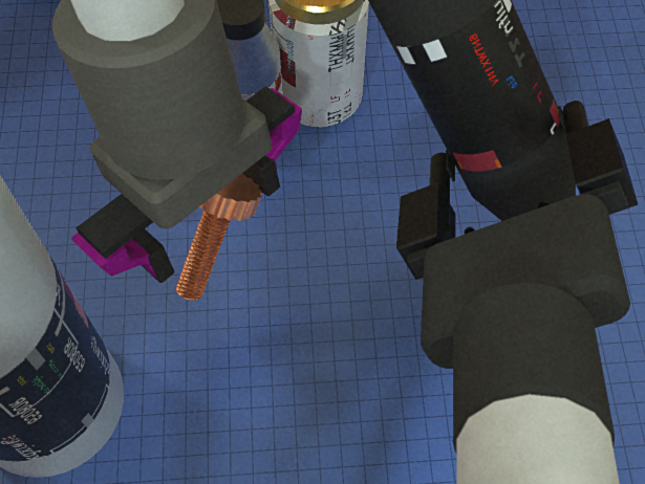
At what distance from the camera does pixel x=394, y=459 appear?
About 52 cm.
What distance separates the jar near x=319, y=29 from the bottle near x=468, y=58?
About 15 cm apart.
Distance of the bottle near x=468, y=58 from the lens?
The bottle near x=468, y=58 sits about 41 cm away.
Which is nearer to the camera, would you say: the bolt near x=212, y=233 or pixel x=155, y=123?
Pixel x=155, y=123 is closer.
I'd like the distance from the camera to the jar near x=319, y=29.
Depth: 53 cm.
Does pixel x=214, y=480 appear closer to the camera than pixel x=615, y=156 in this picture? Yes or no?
No
